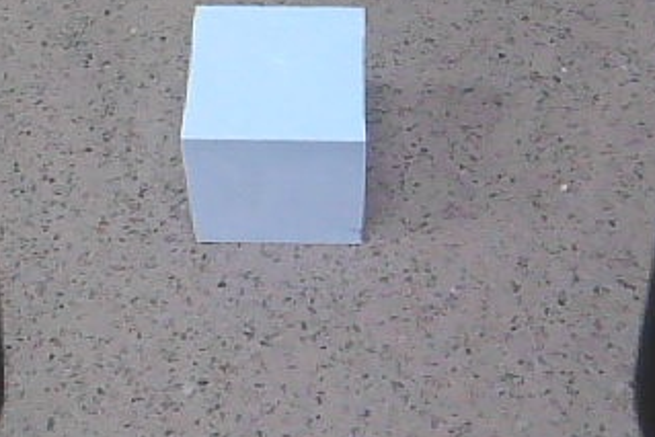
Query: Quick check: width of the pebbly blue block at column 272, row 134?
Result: 5.7 cm
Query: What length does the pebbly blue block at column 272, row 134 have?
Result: 8.3 cm
